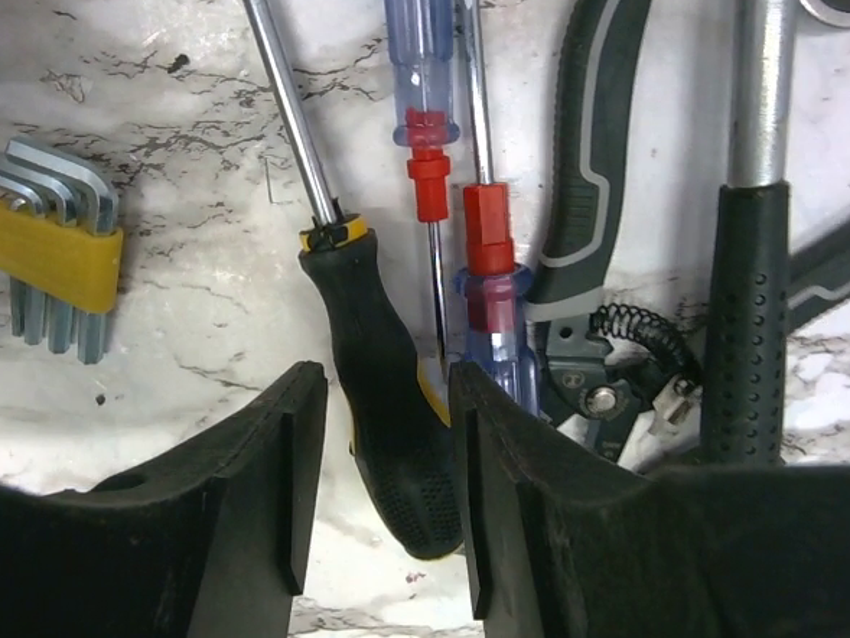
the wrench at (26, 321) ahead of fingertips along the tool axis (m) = 0.015
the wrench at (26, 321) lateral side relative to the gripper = left
